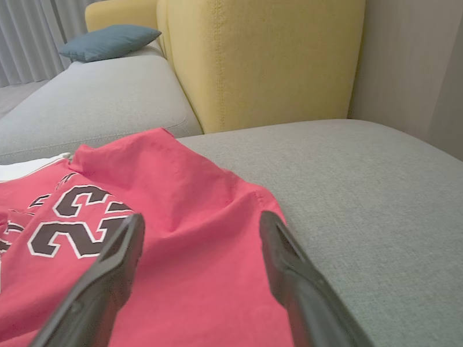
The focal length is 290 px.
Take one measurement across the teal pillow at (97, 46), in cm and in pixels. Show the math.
Physical size ≈ 53.2 cm
Opposite edges: (66, 56), (154, 29)
Size in pixels = √((154 − 66)² + (56 − 29)²) = 92 px
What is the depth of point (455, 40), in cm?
39.0
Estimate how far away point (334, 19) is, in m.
0.504
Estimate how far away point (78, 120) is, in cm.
66.7
